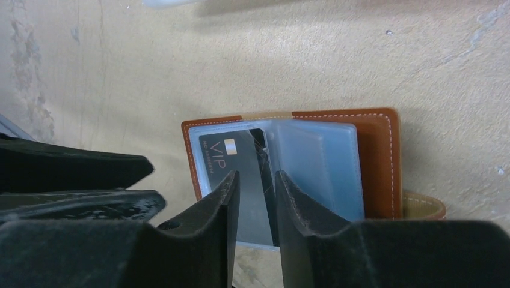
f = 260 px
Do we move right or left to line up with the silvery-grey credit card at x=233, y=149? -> left
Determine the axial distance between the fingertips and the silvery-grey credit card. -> 3 cm
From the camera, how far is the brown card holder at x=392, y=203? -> 12 cm
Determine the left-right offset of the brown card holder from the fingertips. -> 6 cm right
